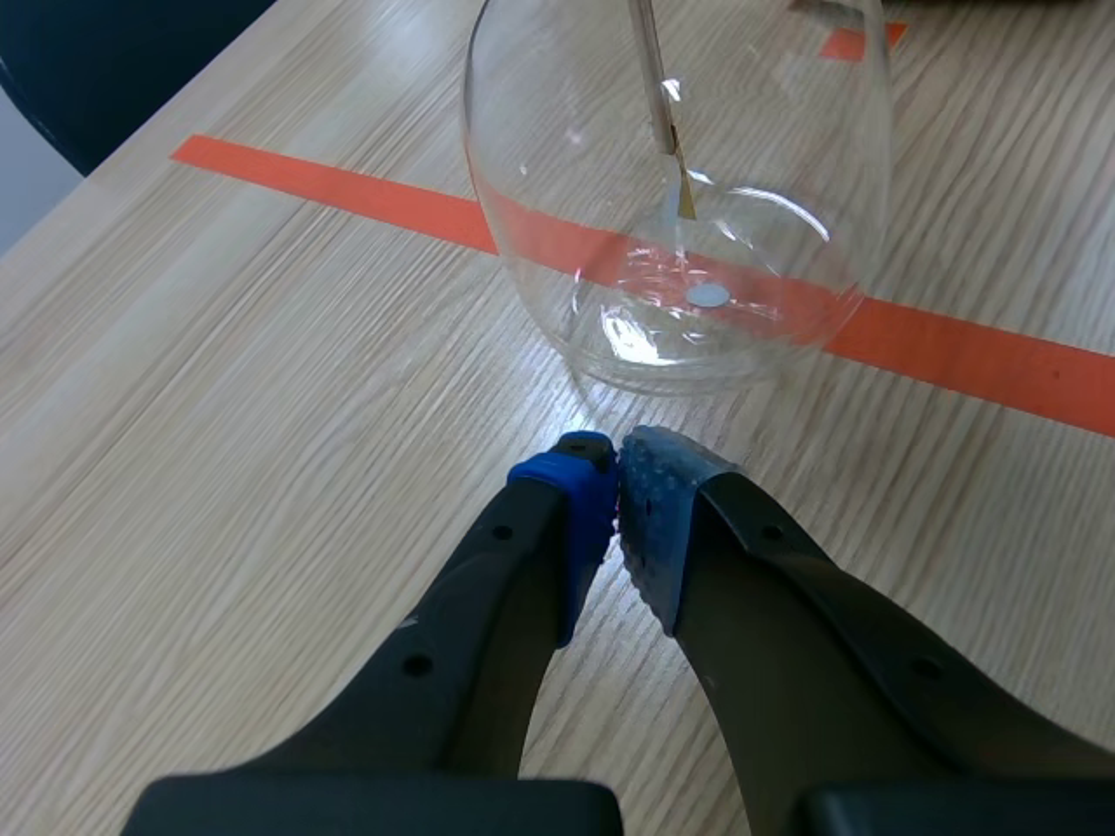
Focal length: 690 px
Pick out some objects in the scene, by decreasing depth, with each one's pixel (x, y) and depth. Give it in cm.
1. black chair: [86, 75], 42.0 cm
2. clear glass cup: [622, 133], 24.5 cm
3. orange tape strip: [849, 44], 23.1 cm
4. orange tape strip: [1053, 380], 15.1 cm

